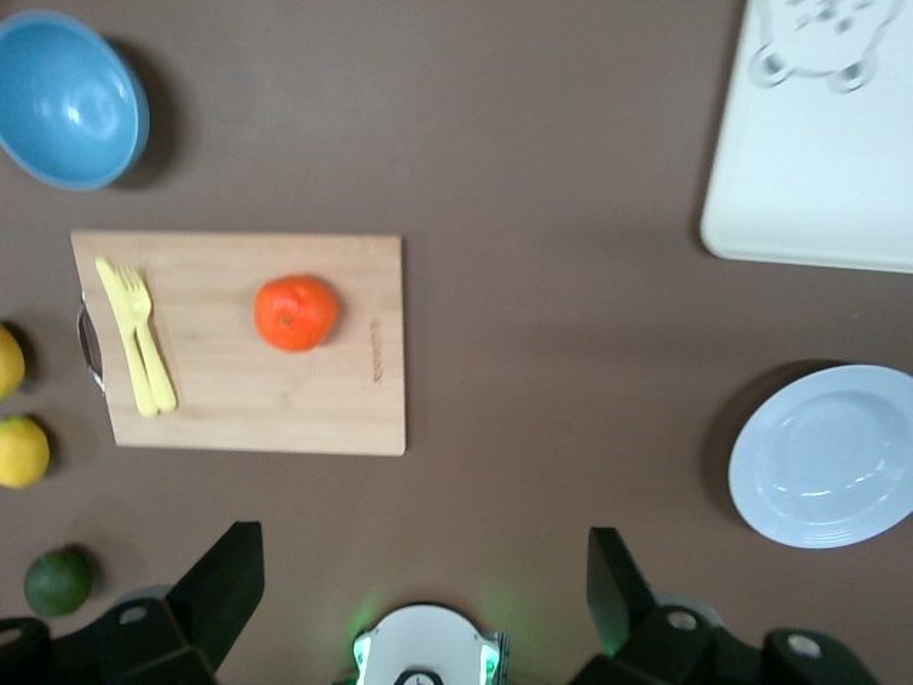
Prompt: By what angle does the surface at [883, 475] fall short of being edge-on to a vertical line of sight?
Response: about 78°

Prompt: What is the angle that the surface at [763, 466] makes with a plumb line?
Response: about 71°

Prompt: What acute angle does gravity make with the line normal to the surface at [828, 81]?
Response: about 0°

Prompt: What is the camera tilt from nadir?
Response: about 19°

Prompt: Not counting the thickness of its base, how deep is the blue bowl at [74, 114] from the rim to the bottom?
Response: about 3.5 centimeters

